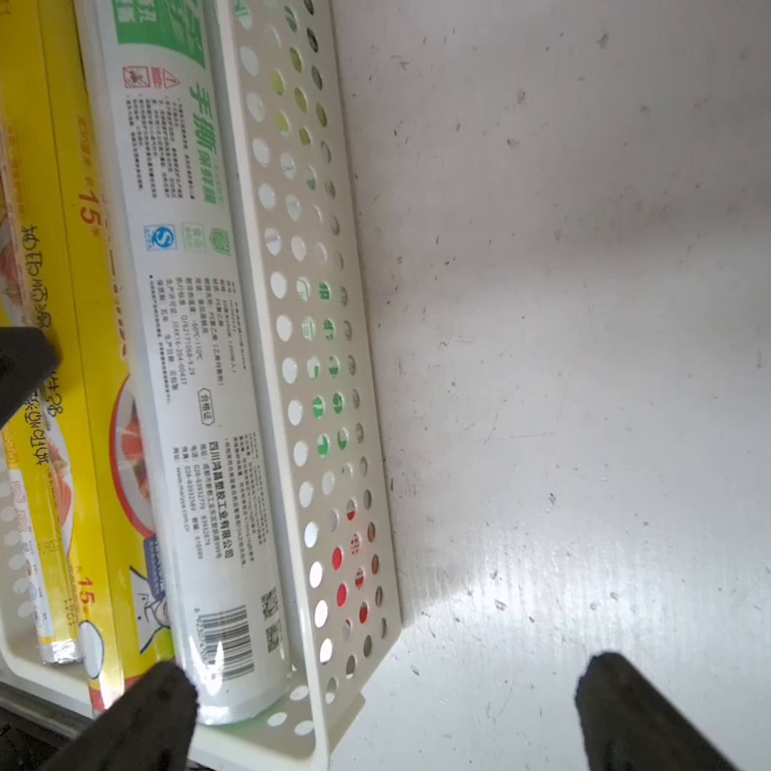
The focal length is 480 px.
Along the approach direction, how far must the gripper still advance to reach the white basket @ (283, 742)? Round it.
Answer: Still 5cm.
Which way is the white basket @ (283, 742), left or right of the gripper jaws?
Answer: Left.
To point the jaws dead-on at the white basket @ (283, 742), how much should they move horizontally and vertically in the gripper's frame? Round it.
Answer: Shift 4cm left and 10cm down.
